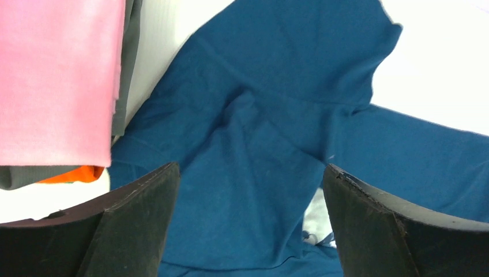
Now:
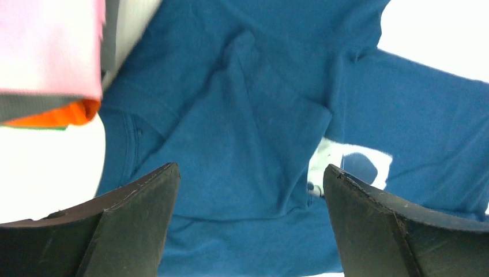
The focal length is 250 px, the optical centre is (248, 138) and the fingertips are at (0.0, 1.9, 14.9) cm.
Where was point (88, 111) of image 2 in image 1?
[97, 170]
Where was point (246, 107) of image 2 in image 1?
[244, 160]
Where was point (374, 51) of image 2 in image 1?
[367, 108]
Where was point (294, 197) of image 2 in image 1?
[289, 247]
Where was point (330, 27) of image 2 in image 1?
[325, 88]
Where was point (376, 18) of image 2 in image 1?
[367, 79]
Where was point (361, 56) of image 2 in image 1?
[355, 112]
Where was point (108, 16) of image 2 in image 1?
[121, 88]
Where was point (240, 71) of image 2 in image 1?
[240, 127]
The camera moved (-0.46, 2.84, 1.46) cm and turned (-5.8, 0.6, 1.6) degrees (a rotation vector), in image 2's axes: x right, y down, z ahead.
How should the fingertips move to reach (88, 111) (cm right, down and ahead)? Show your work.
Match in image 1: (97, 170)
Lens distortion: small
Without the rotation = (97, 170) rotated by (5.8, -0.6, -1.6) degrees = (95, 149)
Disparity in y = 149 - 111 = 38 px
Pixels from centre = 149 - 138 = 11 px
Depth = (focal length * move down - pixels from centre * move ahead) / disparity = (250 * 2.84 - 11 * 1.46) / 38 = (710 - 16.06) / 38 = 693.94 / 38 = 18.3 cm
Right of the camera ~ -11.9 cm
Down from the camera ~ -2.0 cm
Offset = (right, down, depth) - fingertips = (-11.9, -2.0, 18.3) - (0.0, 1.9, 14.9) = (-11.9, -3.9, 3.4) cm
Is that point where the fingertips would close? no
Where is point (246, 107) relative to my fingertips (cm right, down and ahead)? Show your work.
Match in image 1: (244, 160)
Lens distortion: small
Without the rotation = (244, 160) rotated by (5.8, -0.6, -1.6) degrees = (242, 135)
Disparity in y = 135 - 107 = 28 px
Pixels from centre = 135 - 138 = -3 px
Depth = (focal length * move down - pixels from centre * move ahead) / disparity = (250 * 2.84 - (-3) * 1.46) / 28 = (710 - (-4.38)) / 28 = 714.38 / 28 = 25.5 cm
Right of the camera = (x - centre x) * depth / focal length = (246 - 248) * 25.5 / 250 = -0.2 cm
Down from the camera = (y - centre y) * depth / focal length = (107 - 138) * 25.5 / 250 = -3.2 cm
Offset = (right, down, depth) - fingertips = (-0.2, -3.2, 25.5) - (0.0, 1.9, 14.9) = (-0.2, -5.1, 10.6) cm
Is that point where the fingertips would close? no
